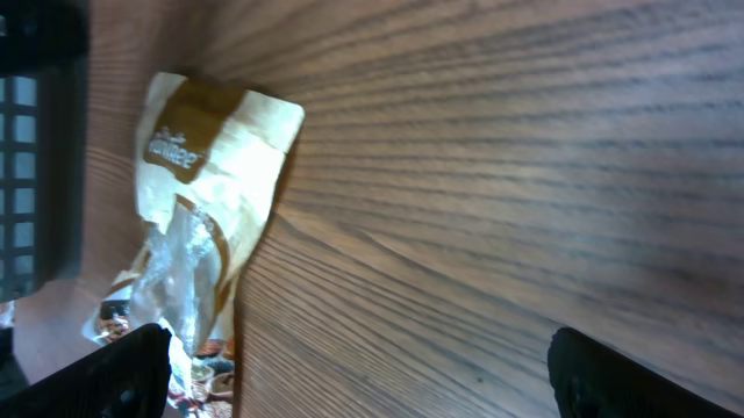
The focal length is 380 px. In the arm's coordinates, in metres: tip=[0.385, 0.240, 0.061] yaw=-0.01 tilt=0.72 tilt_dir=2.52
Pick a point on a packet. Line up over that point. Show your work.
Packet: at (215, 132)
Going straight down, the gripper lands at: (470, 287)
Offset right in the image: about -0.144 m
Offset up in the image: about 0.072 m
Image right, in the arm's axes = (cos(yaw), sin(yaw)) = (cos(-0.01), sin(-0.01)) = (1.000, -0.010)
Image up, in the arm's axes = (-sin(yaw), cos(yaw)) = (0.010, 1.000)
Move = offset right * image right + offset up * image up = -0.144 * (1.000, -0.010) + 0.072 * (0.010, 1.000) = (-0.143, 0.073) m
New position = tip + move = (0.385, 0.240) + (-0.143, 0.073) = (0.242, 0.313) m
Length of the move = sqrt((-0.143)^2 + 0.073^2) = 0.161 m
Already lined up (within 0.02 m)? 0.161 >= 0.02, so no
